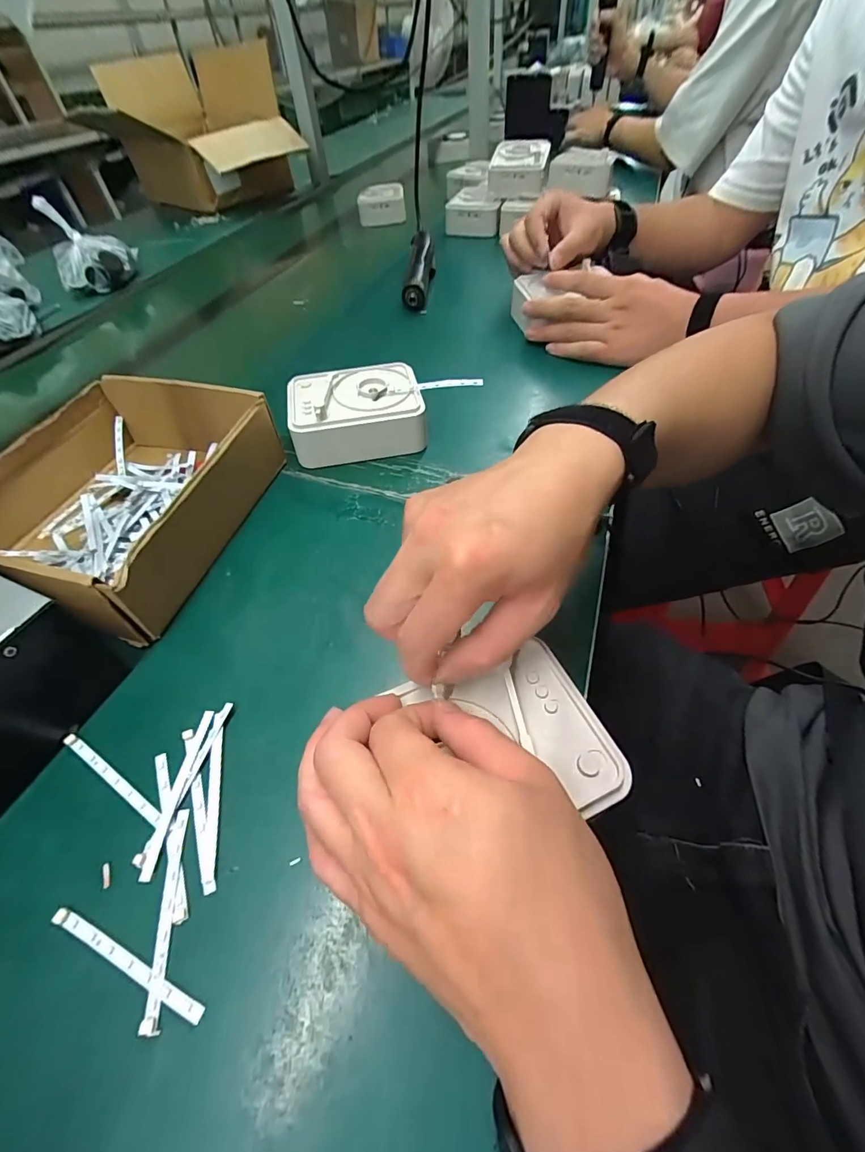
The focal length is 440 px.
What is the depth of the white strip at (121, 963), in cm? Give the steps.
Opposite edges: (55, 912), (201, 1019)
True span ≈ 8.4 cm
Span in pixels = sqrt((201 - 55)^2 + (1019 - 912)^2) = 181 px
Depth = focal length * true span / span in pixels = 440 * 8.4 / 181 = 20.4 cm
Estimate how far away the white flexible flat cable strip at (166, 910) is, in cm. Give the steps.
Opposite edges: (182, 811), (147, 1038)
True span ≈ 11.3 cm
Span in pixels = sqrt((182 - 147)^2 + (1038 - 811)^2) = 230 px
Depth = focal length * true span / span in pixels = 440 * 11.3 / 230 = 21.6 cm
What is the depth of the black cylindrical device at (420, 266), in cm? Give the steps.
Opposite edges: (428, 233), (412, 312)
True span ≈ 12.5 cm
Span in pixels = sqrt((428 - 412)^2 + (312 - 233)^2) = 81 px
Depth = focal length * true span / span in pixels = 440 * 12.5 / 81 = 67.9 cm
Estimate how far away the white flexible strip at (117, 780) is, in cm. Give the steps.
Opposite edges: (67, 735), (157, 821)
True span ≈ 7.2 cm
Span in pixels = sqrt((157 - 67)^2 + (821 - 735)^2) = 124 px
Depth = focal length * true span / span in pixels = 440 * 7.2 / 124 = 25.5 cm
